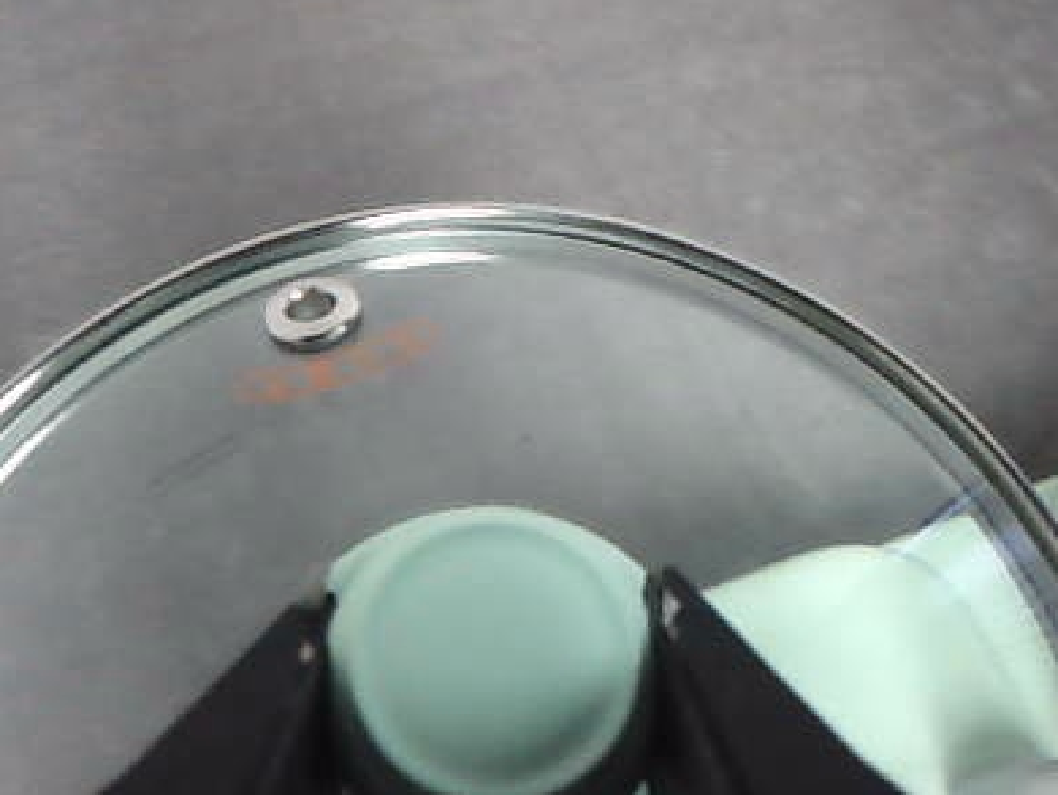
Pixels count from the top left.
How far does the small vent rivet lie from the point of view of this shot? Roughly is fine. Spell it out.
seventeen centimetres

